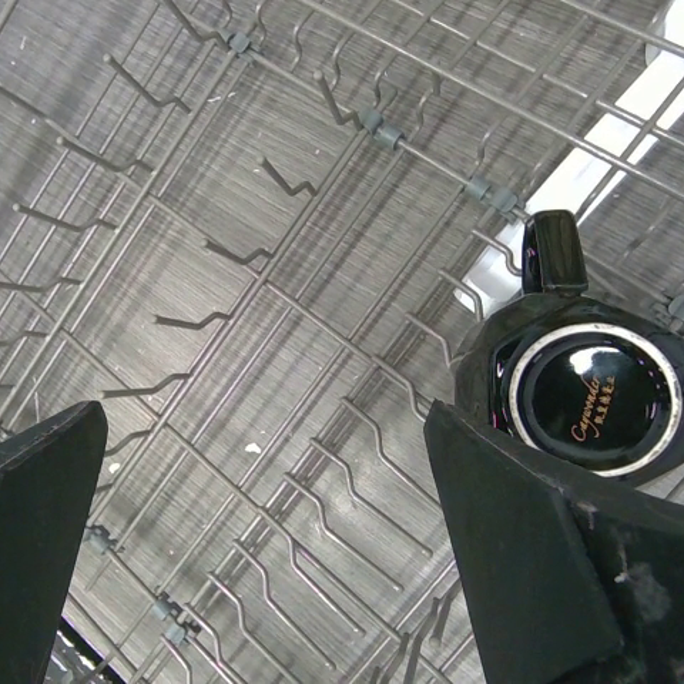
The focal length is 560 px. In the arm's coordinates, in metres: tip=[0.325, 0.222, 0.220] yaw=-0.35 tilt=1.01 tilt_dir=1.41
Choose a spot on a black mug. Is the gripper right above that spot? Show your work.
Black mug: pixel (592, 389)
Where the gripper would land: (366, 412)
Error right in the image ~ 0.089 m
Error up in the image ~ 0.007 m
Image right, in the arm's axes = (cos(yaw), sin(yaw)) = (cos(-0.35), sin(-0.35)) = (0.939, -0.343)
Image up, in the arm's axes = (-sin(yaw), cos(yaw)) = (0.343, 0.939)
Move = error right * image right + error up * image up = 0.089 * (0.939, -0.343) + 0.007 * (0.343, 0.939) = (0.086, -0.024) m
Target = tip + move = (0.325, 0.222) + (0.086, -0.024) = (0.411, 0.198) m
Distance to move = sqrt(0.086**2 + (-0.024)**2) = 0.089 m
Lined up (within 0.02 m)? 0.089 >= 0.02, so no
